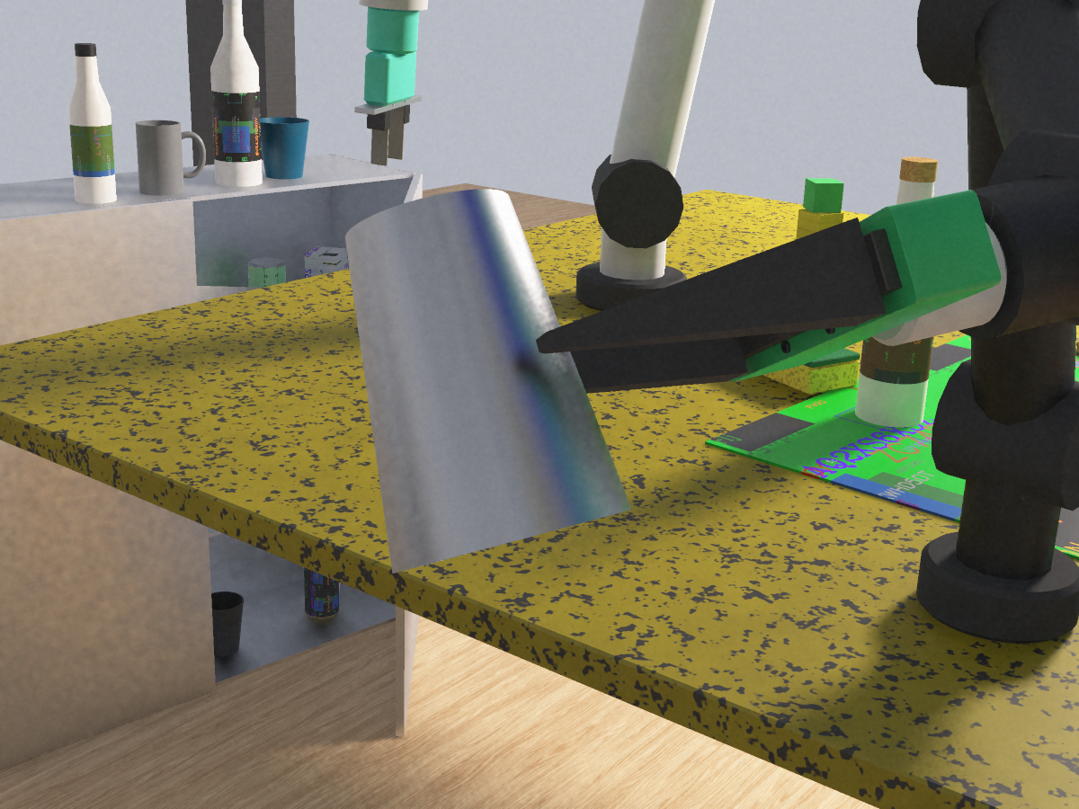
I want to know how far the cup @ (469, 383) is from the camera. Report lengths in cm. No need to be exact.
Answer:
44
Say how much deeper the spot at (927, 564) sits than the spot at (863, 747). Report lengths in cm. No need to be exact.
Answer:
15
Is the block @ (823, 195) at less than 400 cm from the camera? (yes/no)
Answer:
yes
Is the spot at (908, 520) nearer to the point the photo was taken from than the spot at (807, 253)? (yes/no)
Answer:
no
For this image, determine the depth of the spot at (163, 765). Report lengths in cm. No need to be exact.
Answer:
221
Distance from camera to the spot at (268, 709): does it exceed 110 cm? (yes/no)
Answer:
yes
